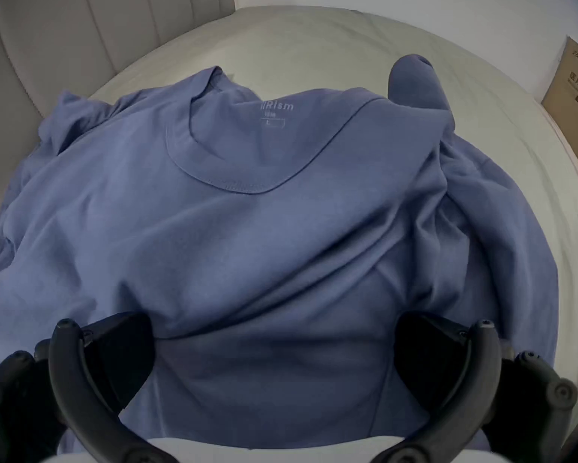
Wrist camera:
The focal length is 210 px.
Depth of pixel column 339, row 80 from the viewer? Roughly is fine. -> 16 cm
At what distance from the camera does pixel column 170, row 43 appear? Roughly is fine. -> 28 cm
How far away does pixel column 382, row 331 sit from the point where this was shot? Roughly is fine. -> 8 cm
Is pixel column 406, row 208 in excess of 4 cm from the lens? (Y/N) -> Y
